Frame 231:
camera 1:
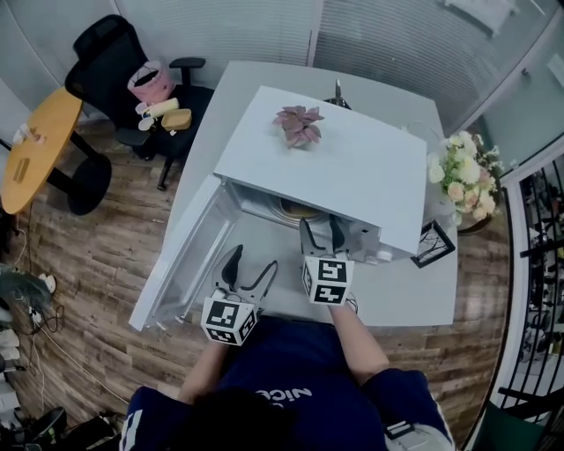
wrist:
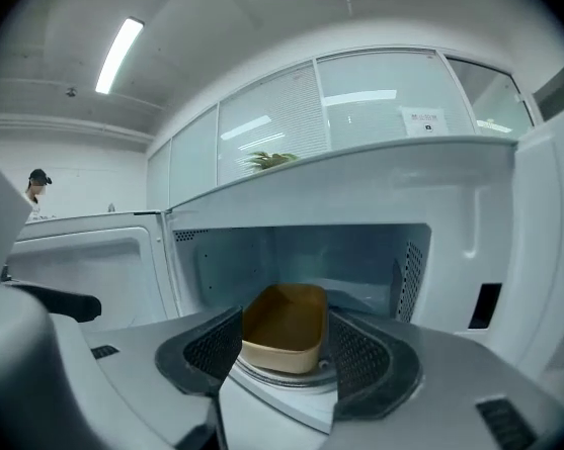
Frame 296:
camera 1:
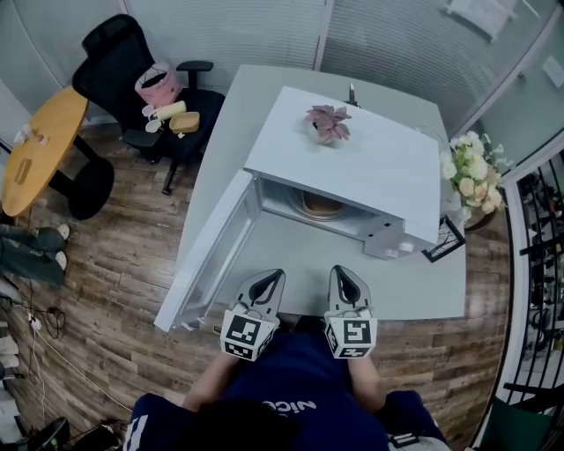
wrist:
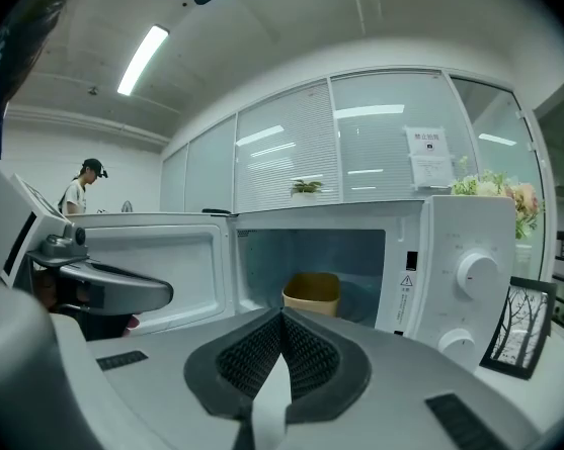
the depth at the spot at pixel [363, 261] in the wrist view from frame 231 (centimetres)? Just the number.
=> 30.7
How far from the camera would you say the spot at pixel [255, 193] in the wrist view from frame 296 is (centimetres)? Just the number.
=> 144.6
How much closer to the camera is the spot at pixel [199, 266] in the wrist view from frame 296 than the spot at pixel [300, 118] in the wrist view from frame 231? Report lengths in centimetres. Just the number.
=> 76.5
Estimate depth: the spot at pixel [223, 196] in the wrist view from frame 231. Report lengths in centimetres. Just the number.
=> 11.5
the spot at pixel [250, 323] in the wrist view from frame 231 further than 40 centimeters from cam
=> No
